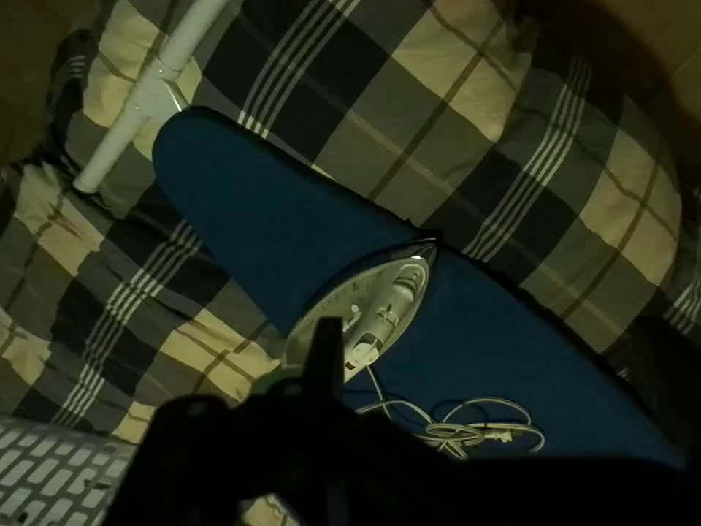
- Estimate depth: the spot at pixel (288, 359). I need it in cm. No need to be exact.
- 68 centimetres
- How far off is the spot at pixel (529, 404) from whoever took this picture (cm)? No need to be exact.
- 73 centimetres
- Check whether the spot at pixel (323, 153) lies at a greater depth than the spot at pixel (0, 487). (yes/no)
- no
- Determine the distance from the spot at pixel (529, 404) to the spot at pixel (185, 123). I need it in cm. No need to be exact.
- 57 centimetres
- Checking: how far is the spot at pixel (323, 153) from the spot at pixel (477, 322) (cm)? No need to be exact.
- 29 centimetres
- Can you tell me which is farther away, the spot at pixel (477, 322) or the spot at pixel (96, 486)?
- the spot at pixel (96, 486)
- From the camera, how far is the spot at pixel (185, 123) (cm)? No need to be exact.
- 62 centimetres
